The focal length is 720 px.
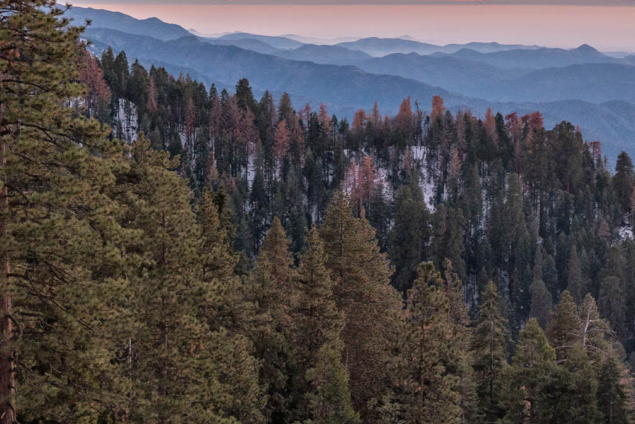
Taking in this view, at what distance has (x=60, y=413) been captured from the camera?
57.0ft

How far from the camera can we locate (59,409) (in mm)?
17404

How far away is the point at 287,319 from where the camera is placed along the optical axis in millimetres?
41463

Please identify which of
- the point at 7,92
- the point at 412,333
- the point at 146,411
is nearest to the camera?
the point at 7,92

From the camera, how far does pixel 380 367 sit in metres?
40.7

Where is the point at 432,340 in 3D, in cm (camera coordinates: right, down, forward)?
(471, 521, 2944)

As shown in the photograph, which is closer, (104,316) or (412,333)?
(104,316)

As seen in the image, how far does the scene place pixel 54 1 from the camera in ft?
55.3

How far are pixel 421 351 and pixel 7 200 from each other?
1830 centimetres

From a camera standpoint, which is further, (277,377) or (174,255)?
(277,377)

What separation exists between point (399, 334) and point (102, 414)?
15827 mm

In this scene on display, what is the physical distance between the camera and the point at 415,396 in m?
30.1

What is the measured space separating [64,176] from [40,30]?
3179mm

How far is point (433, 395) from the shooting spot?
98.5 feet

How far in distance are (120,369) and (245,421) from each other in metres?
13.4

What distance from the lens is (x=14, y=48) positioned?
53.8 ft

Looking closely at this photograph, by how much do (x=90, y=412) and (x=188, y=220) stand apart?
8.72 m

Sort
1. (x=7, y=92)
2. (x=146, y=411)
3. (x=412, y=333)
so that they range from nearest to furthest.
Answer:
(x=7, y=92) < (x=146, y=411) < (x=412, y=333)

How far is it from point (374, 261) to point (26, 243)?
107 feet

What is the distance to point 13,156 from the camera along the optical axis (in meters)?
16.2

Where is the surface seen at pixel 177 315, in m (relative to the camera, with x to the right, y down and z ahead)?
(-4.34, 3.23, 23.70)

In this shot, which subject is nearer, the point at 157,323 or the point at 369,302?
the point at 157,323

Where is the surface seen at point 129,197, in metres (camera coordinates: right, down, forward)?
(-6.49, -0.55, 26.08)
